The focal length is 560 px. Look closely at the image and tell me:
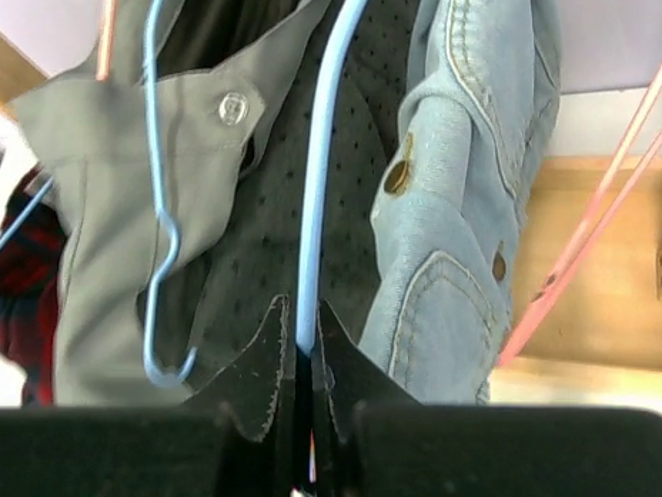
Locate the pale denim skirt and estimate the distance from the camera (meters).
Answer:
(461, 156), 0.230 meters

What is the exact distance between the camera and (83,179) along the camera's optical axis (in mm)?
271

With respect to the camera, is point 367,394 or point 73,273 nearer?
point 367,394

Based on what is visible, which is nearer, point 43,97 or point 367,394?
point 367,394

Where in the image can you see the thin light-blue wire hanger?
(323, 142)

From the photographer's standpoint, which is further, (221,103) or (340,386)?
(221,103)

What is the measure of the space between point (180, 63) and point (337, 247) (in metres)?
0.159

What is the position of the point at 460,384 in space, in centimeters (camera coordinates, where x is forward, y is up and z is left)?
(21.6, -5.2, -4.9)

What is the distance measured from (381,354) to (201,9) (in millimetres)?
292

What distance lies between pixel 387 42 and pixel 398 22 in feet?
0.099

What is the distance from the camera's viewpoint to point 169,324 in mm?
276

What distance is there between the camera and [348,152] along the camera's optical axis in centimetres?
35.6

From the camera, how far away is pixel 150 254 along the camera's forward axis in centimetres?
26.8

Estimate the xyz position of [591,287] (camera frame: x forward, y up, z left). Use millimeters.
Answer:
(589, -40, -270)

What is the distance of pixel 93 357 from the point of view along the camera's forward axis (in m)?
0.265

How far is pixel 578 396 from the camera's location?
1.826 ft

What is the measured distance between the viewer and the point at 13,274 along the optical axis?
13.74 inches

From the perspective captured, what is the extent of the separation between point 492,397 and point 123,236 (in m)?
0.439

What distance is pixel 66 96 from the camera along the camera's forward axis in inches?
10.75
